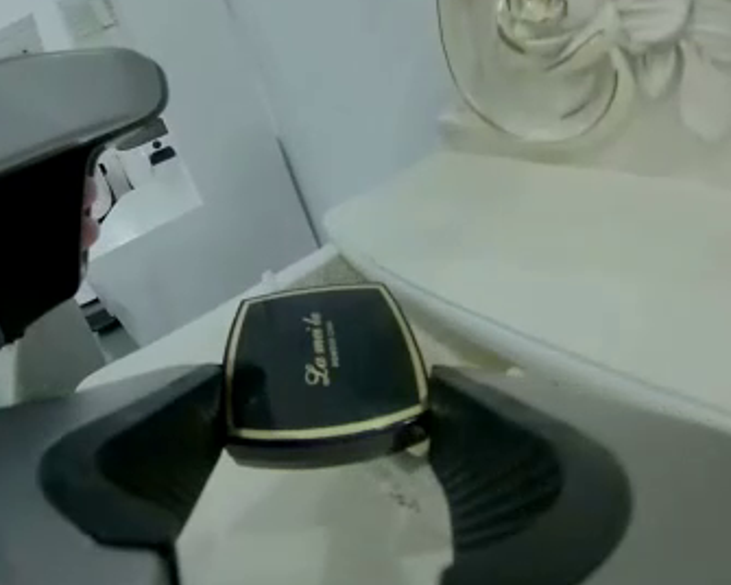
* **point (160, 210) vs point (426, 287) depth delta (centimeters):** 63.4
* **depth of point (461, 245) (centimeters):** 15.9
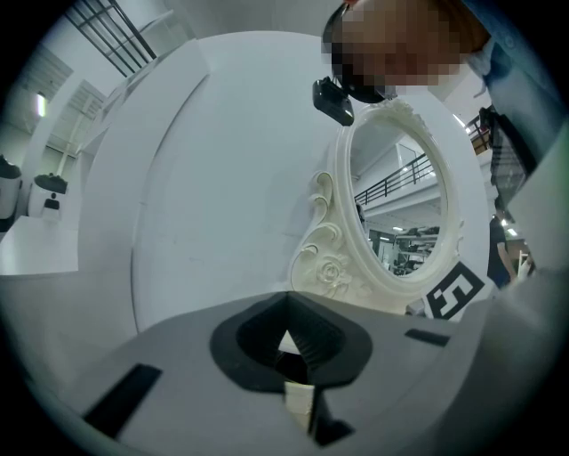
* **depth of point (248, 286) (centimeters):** 34.8
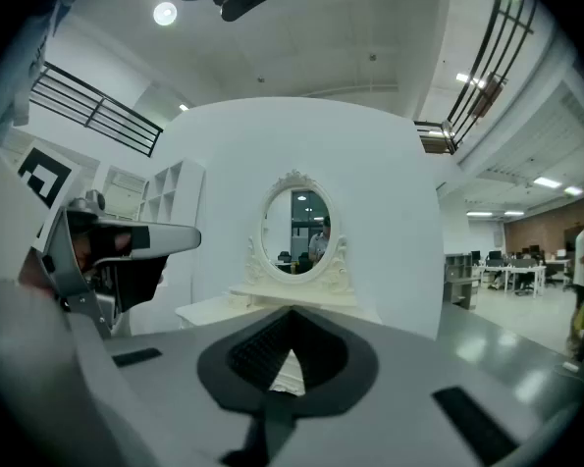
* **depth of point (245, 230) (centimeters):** 105.8
